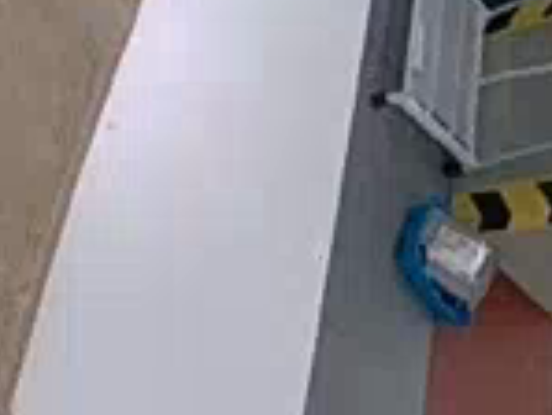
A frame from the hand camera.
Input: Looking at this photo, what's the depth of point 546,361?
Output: approx. 289.0cm
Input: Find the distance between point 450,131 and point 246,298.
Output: approx. 197.2cm
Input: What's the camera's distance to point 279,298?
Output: approx. 48.5cm
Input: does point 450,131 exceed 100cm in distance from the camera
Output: yes
